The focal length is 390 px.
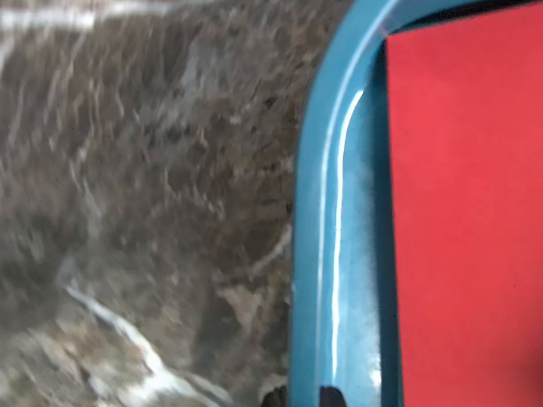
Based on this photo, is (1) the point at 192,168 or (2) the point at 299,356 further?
(1) the point at 192,168

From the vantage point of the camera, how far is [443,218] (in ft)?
0.34

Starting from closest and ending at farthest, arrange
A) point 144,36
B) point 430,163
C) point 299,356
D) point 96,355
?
point 299,356 → point 430,163 → point 144,36 → point 96,355

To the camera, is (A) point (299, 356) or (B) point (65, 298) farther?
(B) point (65, 298)

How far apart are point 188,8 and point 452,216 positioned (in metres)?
0.10

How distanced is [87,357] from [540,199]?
154mm

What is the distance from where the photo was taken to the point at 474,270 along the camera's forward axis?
104 mm

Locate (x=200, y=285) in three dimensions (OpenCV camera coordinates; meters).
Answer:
(-0.025, 0.027, 0.143)

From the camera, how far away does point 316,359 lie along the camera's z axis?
0.267ft

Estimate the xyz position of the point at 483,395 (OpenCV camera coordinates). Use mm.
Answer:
(60, 51, 110)

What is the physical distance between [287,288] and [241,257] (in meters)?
0.02

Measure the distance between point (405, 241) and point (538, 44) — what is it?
0.06 metres

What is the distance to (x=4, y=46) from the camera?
127 millimetres

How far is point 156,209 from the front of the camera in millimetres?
138

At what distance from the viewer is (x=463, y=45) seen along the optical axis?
9.2 cm

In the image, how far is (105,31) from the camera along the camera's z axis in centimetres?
12.6

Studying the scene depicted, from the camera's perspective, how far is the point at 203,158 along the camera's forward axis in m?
0.13

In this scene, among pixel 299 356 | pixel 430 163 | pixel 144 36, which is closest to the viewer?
pixel 299 356

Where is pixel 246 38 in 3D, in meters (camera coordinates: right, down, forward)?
(-0.008, -0.051, 0.126)

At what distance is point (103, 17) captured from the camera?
0.12 m

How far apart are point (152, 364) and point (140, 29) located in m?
0.11

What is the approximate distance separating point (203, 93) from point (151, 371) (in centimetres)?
9.7

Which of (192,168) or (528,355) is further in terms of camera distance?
(192,168)
